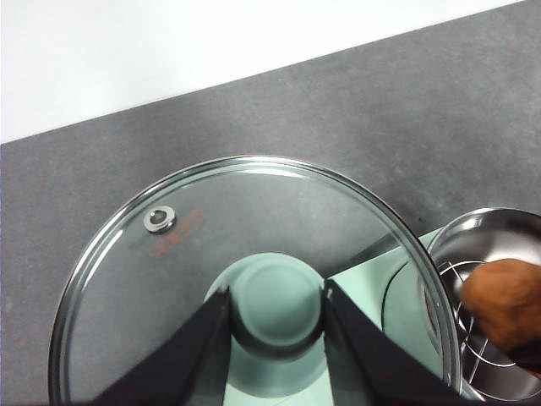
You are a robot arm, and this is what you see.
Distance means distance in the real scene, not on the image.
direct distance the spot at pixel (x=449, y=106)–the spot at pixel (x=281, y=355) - 53 cm
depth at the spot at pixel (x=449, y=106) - 54 cm
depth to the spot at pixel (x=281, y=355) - 10 cm
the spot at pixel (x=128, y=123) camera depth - 49 cm
